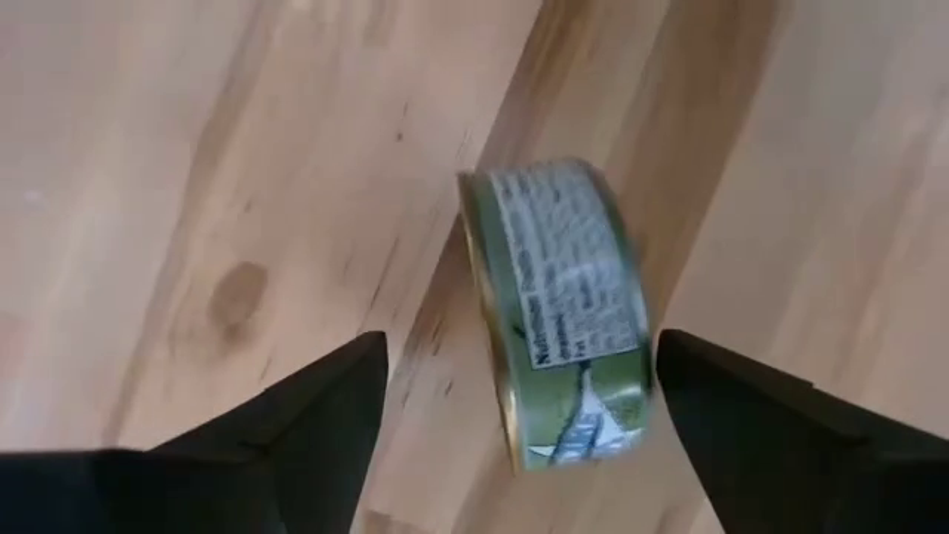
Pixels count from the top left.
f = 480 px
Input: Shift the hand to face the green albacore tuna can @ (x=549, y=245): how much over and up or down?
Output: right by 0.1 inches / up by 1.0 inches
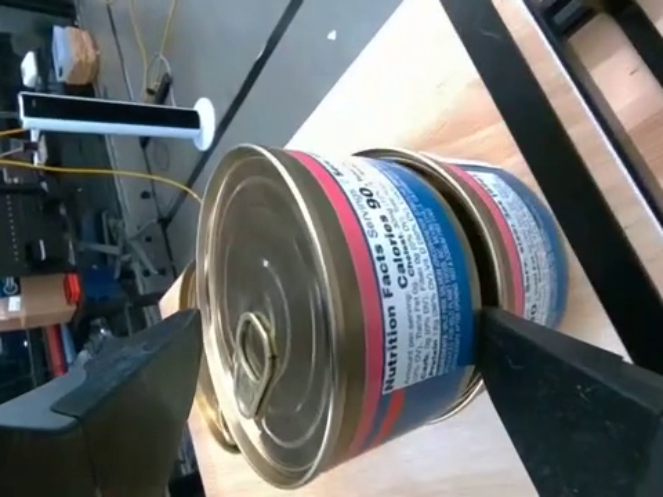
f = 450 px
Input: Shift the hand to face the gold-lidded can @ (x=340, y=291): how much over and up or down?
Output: left by 0.1 inches / up by 0.7 inches
